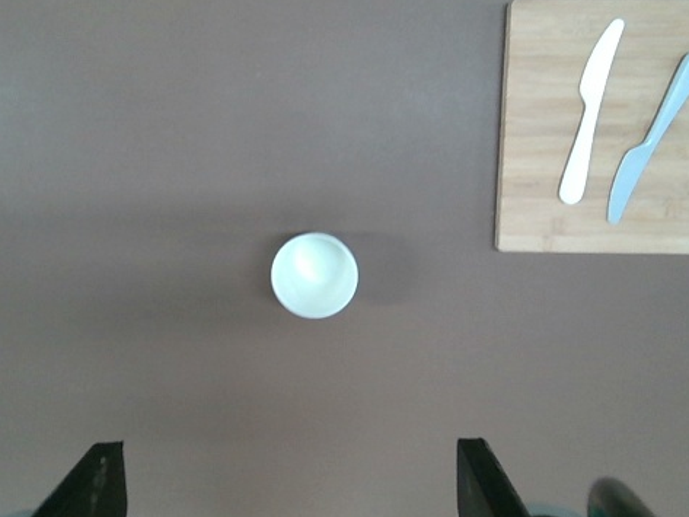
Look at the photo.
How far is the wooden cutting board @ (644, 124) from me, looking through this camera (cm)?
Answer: About 54.7 cm.
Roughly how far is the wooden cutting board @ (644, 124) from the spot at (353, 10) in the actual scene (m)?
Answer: Roughly 0.302 m.
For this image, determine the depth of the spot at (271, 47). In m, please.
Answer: About 0.541 m.
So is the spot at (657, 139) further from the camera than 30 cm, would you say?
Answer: yep
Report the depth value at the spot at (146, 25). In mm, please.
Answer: I'd estimate 537 mm.
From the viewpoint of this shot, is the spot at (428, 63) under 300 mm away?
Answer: nope
